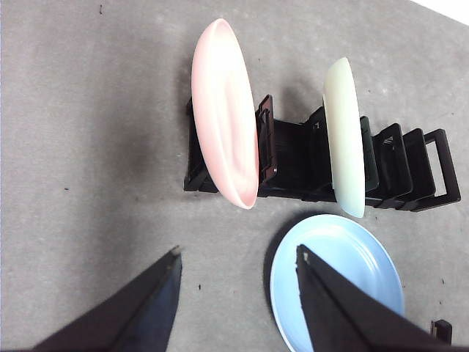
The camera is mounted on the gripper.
Q1. how much further forward from the gripper tips to the rack at pixel (x=293, y=157)
A1. 347mm.

Q2. fingertips to the blue plate at pixel (x=344, y=265), forward component along the approach axis only?
A2. 280mm.

Q3. Should the hand be moved left or right to match up with the blue plate at pixel (x=344, y=265)?
A3. Right.

Q4. What lateral correction lines the TCP up with the rack at pixel (x=293, y=157)?
A4. Right 75mm.

